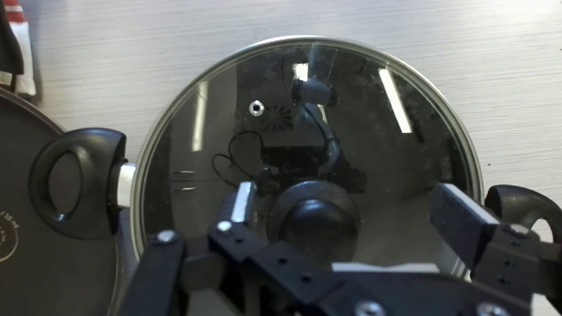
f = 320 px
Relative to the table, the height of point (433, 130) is 4.2 inches.
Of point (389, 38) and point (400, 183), point (400, 183) is higher.
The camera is 13.0 inches above the table.
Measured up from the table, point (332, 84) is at 4.5 inches.
